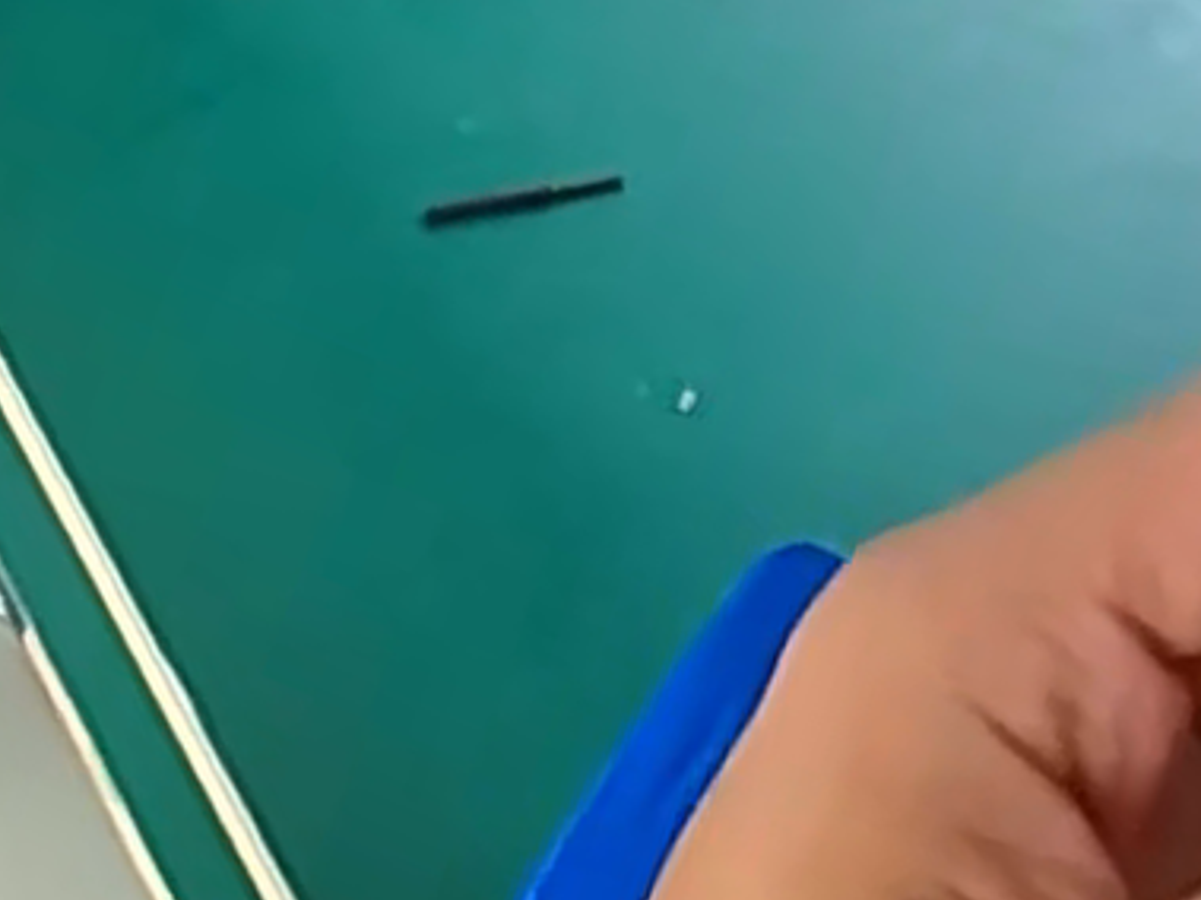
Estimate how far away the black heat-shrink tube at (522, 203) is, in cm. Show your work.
Opposite edges: (420, 220), (624, 185)
True span ≈ 5.2 cm
Apparent span = √((624 − 420)² + (220 − 185)²) = 207 px
Focal length ≈ 2120 px
Distance from the camera = focal length × true span / apparent span = 2120 × 5.2 / 207 = 53.3 cm
